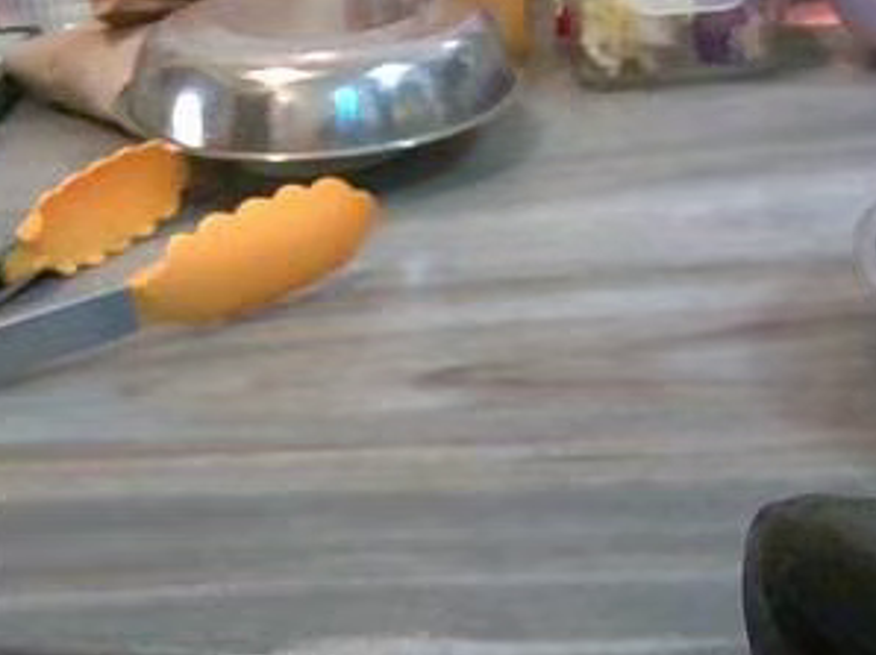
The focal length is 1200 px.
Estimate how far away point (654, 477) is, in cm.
28.0
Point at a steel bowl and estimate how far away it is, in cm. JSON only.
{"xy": [298, 74], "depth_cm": 46.0}
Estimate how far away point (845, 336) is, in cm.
32.1
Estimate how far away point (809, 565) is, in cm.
9.1
